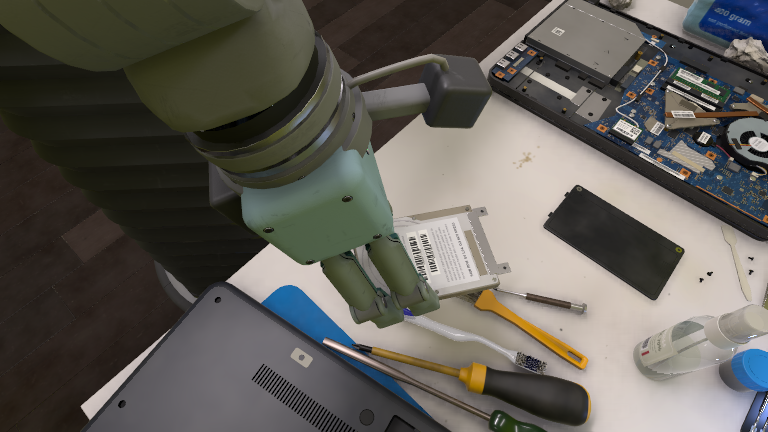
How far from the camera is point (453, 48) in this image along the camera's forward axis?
175.8 cm

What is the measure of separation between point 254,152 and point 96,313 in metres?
1.318

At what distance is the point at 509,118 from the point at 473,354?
306 mm

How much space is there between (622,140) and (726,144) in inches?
4.57

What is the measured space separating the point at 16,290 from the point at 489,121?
4.632ft

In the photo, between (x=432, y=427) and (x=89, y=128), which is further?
(x=89, y=128)

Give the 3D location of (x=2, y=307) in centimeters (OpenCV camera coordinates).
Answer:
(-107.6, 25.8, 118.7)

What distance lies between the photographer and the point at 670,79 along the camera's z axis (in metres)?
0.544

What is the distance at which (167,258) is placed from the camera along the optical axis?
0.776 meters

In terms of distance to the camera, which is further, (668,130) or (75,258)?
(75,258)

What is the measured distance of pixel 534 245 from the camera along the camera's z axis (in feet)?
1.472

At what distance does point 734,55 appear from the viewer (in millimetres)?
582

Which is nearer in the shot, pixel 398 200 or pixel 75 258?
pixel 398 200

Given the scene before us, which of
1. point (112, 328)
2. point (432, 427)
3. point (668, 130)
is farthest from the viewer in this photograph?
point (112, 328)

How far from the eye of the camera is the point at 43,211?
53.15 inches

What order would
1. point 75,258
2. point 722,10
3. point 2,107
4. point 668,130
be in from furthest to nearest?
1. point 75,258
2. point 722,10
3. point 668,130
4. point 2,107

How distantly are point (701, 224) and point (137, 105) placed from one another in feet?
2.045

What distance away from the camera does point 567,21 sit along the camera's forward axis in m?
0.605

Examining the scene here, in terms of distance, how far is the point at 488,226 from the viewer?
0.461m

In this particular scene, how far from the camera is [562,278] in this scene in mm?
429

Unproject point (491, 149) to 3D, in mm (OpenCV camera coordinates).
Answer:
(132, -82, 516)

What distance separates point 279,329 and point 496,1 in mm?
1981

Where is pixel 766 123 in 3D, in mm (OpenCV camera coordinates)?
(455, -110, 500)
